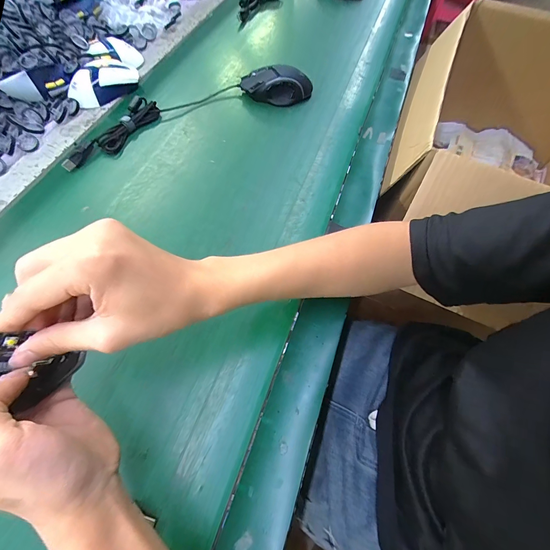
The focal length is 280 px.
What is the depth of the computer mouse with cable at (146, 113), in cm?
44.9
